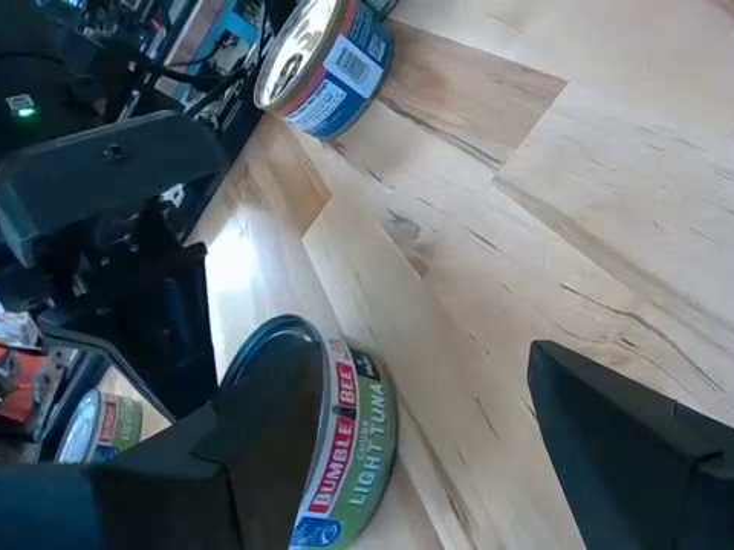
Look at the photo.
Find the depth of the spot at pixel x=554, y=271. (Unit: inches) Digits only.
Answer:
5.7
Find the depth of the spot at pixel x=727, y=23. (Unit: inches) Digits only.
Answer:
5.2
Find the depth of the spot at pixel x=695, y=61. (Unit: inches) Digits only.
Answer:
5.3
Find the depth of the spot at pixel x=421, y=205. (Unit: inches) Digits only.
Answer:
8.3
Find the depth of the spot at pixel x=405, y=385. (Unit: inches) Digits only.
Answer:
7.0
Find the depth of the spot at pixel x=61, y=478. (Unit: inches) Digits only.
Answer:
1.4
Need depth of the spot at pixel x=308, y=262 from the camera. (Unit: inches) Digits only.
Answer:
10.6
